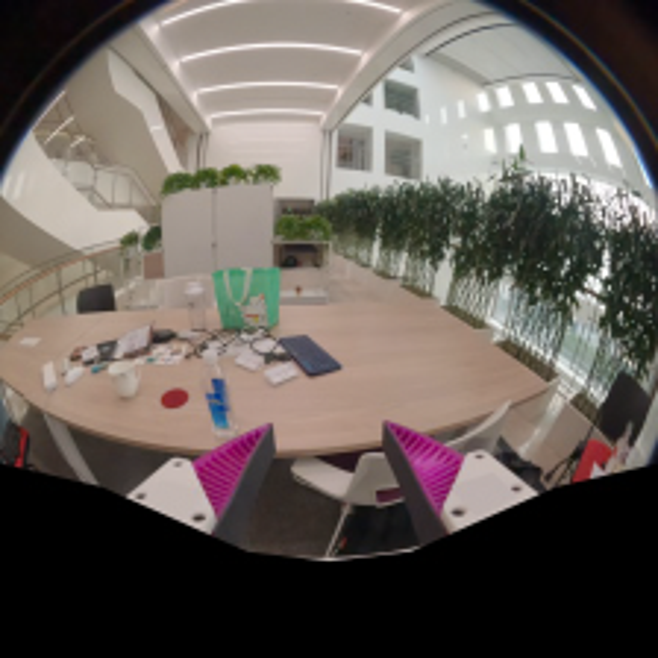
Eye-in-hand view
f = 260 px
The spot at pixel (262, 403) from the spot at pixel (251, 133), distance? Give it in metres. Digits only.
7.34
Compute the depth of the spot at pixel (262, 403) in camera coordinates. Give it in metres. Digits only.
0.65
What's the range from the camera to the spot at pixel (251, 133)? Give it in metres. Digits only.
5.17
